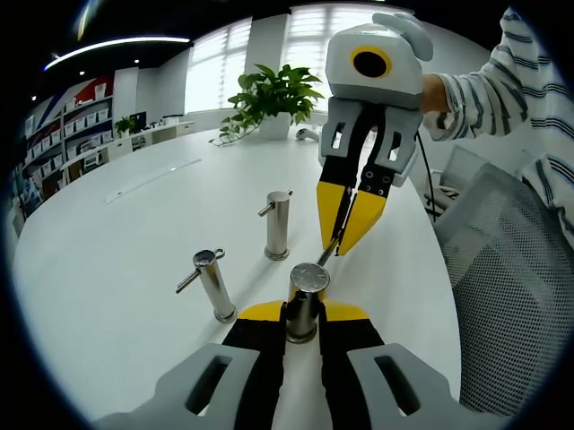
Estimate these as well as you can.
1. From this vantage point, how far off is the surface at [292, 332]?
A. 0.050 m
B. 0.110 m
B
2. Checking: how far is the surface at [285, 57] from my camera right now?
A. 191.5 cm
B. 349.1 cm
A
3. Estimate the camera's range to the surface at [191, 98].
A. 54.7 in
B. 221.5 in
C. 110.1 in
C
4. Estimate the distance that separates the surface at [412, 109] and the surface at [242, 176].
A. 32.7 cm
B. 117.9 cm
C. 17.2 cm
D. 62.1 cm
A
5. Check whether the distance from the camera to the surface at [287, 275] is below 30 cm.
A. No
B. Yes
B
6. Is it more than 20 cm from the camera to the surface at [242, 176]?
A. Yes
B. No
A
